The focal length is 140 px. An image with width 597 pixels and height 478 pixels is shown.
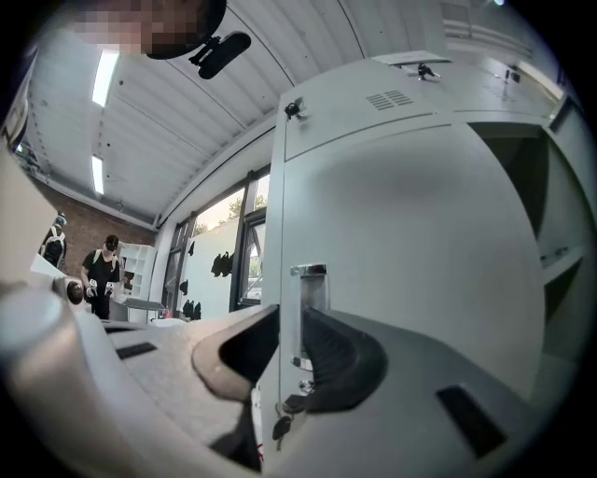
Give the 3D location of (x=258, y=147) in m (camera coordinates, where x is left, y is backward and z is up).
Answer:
(0.361, -1.340, 0.978)

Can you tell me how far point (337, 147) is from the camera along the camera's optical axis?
17.3cm

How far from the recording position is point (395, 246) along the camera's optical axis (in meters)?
0.107

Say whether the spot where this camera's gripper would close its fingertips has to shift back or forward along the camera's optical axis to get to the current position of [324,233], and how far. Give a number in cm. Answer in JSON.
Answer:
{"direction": "forward", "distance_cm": 4.0}

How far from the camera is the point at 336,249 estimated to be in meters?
0.135

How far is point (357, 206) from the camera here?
0.135 meters

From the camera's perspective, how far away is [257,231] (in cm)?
135.9

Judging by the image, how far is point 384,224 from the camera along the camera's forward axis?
117 millimetres

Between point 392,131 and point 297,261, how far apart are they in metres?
0.209

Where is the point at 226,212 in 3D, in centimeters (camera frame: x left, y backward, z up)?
(88.0, -175.5, 35.5)

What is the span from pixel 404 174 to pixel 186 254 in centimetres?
276.2

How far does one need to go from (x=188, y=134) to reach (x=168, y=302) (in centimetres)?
279.8

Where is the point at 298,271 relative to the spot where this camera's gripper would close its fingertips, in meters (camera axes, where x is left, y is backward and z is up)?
(-0.013, -0.041, 0.019)

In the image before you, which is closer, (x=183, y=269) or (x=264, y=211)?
(x=264, y=211)

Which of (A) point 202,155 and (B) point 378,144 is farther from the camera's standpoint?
(A) point 202,155

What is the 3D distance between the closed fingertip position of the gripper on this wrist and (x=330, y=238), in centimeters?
7.9

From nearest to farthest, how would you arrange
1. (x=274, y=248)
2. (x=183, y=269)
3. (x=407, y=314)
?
(x=407, y=314)
(x=274, y=248)
(x=183, y=269)

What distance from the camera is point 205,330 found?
0.056 metres

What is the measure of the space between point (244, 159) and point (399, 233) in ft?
5.783

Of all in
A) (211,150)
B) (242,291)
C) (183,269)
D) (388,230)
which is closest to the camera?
(388,230)

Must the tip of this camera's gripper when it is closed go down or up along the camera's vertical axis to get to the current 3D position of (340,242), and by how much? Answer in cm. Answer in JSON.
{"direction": "up", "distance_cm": 5.0}

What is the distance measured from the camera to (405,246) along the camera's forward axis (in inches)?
4.03

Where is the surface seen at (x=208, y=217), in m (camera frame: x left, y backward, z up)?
(1.325, -2.023, 0.333)

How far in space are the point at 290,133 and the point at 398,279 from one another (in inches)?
11.87

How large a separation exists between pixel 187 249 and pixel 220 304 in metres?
1.412

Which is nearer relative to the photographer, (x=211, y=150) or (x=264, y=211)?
(x=264, y=211)

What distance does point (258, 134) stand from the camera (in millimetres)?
1271
